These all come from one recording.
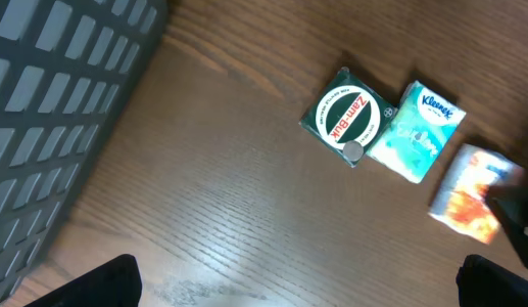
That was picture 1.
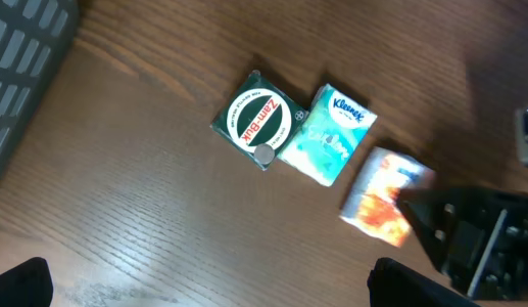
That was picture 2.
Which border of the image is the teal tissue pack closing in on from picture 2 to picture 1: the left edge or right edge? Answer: Right edge.
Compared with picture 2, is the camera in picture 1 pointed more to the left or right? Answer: Left.
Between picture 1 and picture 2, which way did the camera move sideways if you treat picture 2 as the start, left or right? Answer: Left.
